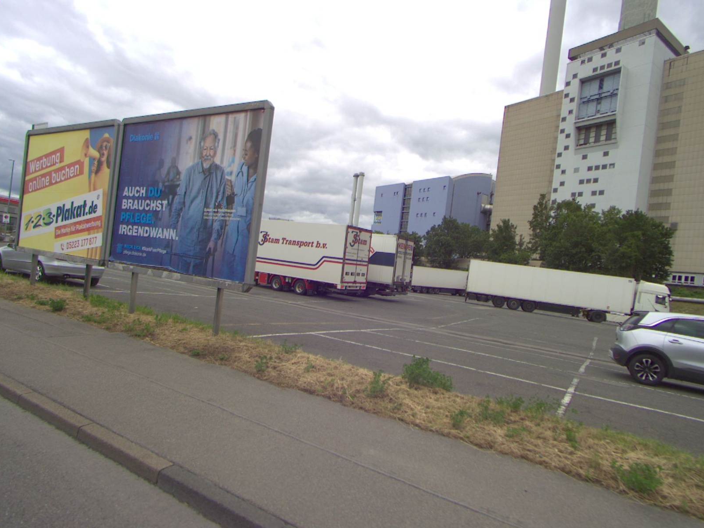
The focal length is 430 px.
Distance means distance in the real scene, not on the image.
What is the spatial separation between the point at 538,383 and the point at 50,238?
34.2ft

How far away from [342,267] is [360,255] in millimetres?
1725

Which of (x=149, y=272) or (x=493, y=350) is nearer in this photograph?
(x=149, y=272)

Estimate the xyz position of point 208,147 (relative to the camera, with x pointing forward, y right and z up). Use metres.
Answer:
(7.10, -2.33, 1.81)

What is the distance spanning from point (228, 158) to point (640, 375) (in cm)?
932

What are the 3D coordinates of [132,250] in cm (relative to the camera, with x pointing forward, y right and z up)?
(794, -402, 23)

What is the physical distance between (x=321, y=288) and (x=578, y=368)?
616 inches

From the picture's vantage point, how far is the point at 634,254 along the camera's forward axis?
2381 inches

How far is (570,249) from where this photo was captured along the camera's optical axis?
6857 centimetres

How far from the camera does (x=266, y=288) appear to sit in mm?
26404

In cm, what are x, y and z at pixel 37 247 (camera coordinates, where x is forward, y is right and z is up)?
(975, -709, 35)

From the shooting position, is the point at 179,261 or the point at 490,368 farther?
the point at 490,368

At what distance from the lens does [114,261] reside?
817 centimetres

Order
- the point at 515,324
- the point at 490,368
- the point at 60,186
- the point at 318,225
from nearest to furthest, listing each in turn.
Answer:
1. the point at 490,368
2. the point at 60,186
3. the point at 515,324
4. the point at 318,225

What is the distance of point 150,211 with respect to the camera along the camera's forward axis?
7.77m

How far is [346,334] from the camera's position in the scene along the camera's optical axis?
10948mm

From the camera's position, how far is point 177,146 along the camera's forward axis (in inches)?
296

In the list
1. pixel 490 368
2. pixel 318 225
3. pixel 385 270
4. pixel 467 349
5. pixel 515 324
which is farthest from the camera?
pixel 385 270

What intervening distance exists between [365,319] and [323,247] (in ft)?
24.2

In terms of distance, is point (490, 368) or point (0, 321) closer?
point (0, 321)

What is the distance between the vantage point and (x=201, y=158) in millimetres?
7147

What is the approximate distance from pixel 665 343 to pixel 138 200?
1090cm

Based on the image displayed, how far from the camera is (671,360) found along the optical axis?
351 inches
